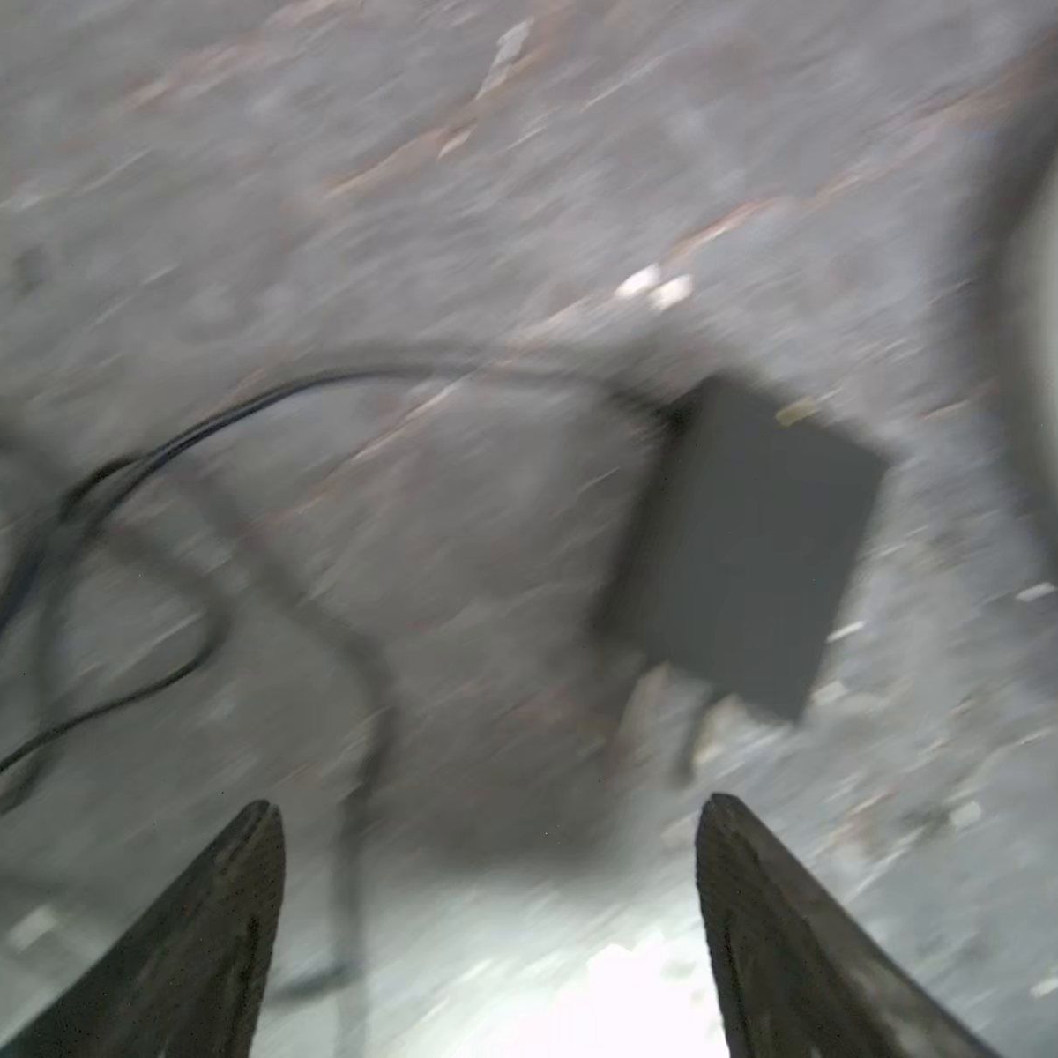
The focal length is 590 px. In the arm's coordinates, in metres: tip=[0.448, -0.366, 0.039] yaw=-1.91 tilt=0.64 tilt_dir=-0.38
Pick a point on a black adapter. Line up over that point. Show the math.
Black adapter: at (758, 504)
Going straight down, the gripper lands at: (478, 802)
Error right in the image ≈ 0.045 m
Error up in the image ≈ 0.050 m
Image right, in the arm's axes = (cos(yaw), sin(yaw)) = (cos(-1.91), sin(-1.91)) = (-0.333, -0.943)
Image up, in the arm's axes = (-sin(yaw), cos(yaw)) = (0.943, -0.333)
Move = error right * image right + error up * image up = 0.045 * (-0.333, -0.943) + 0.050 * (0.943, -0.333) = (0.032, -0.059) m
New position = tip + move = (0.448, -0.366) + (0.032, -0.059) = (0.480, -0.425) m
Length of the move = sqrt(0.032^2 + (-0.059)^2) = 0.067 m
Lined up before moving (within 0.02 m)? 0.067 >= 0.02, so no
